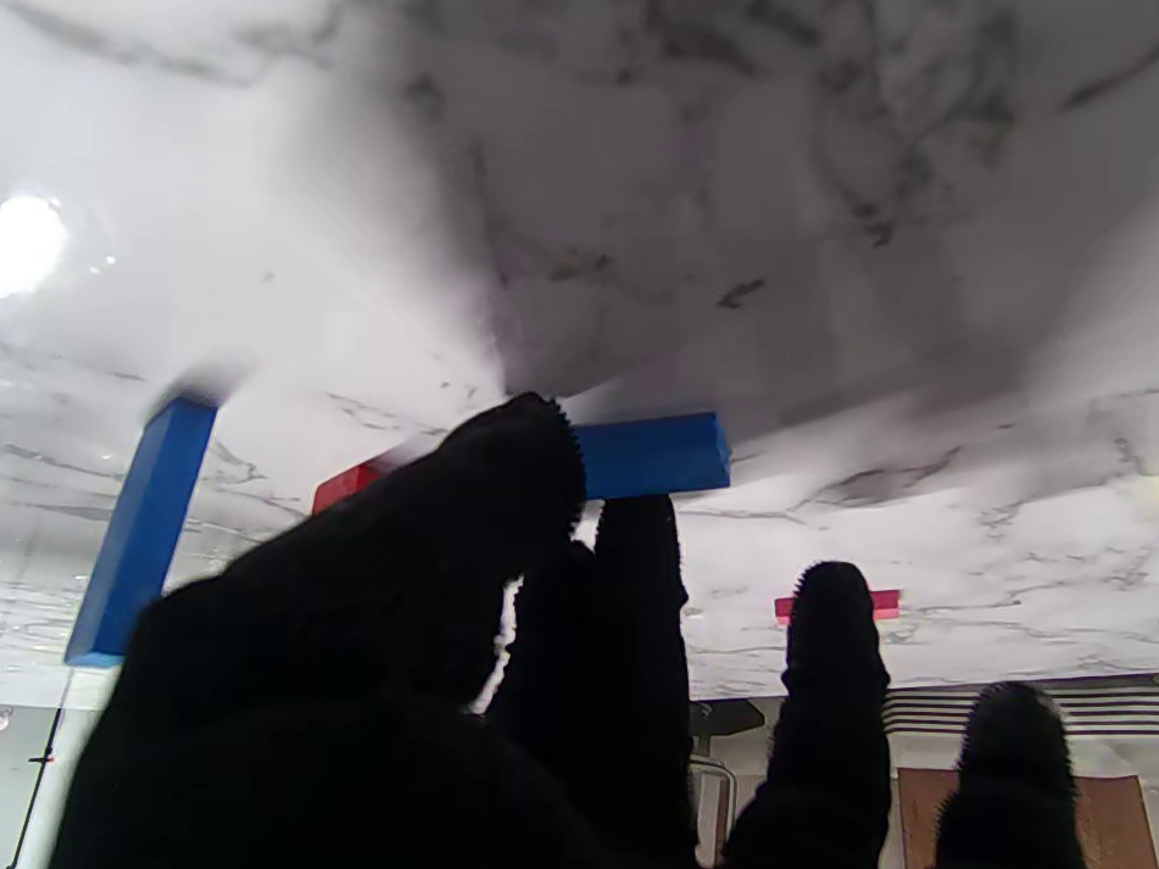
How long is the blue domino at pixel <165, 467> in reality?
4.4 cm

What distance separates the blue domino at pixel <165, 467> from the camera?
10.9 cm

